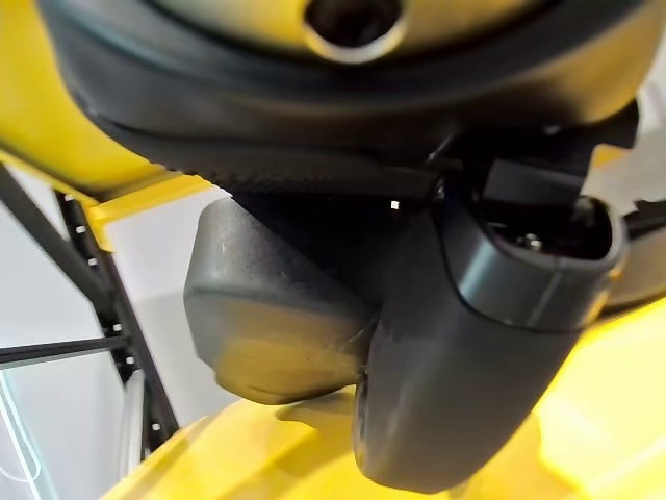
- When you look at this picture and think about how far things are from the camera, which would you say is nearer, point 383,373 or point 407,479?
- Point 383,373.
- Would you say point 470,226 sits under 0.1m away from the camera?
- Yep.
- At what distance from the camera does point 221,143 appear? Roughly is fine.
- Around 0.06m.
- Compute the depth of point 37,159 in camera coordinates. Roughly is fine.
- Around 0.47m.
